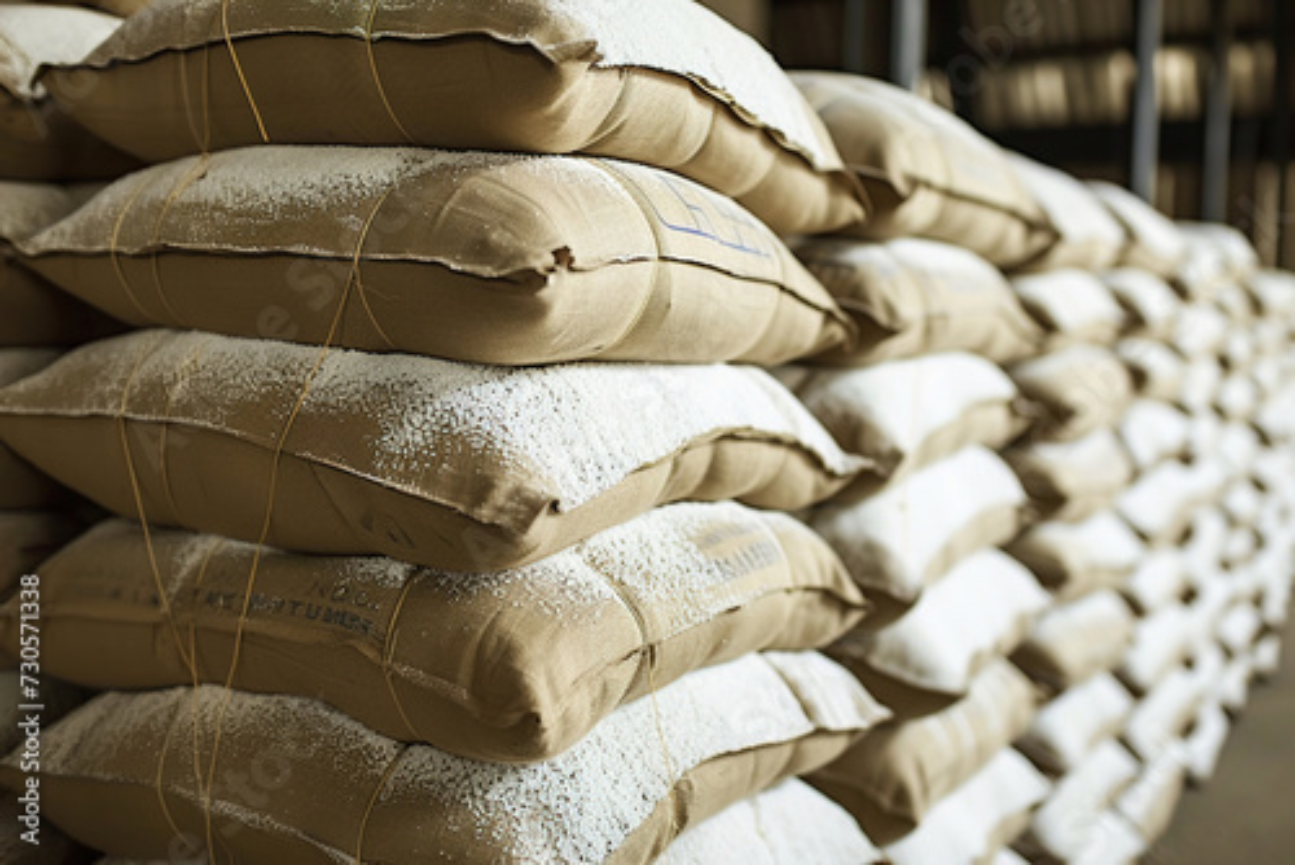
(1) Let me know the depth of the burlap sack @ <451, 273>. Round it.
Solution: Somewhere near 1.7 meters.
(2) Give an estimate of the overall length of the burlap sack @ <451, 273>. Round it.
Solution: Roughly 0.7 meters at its longest.
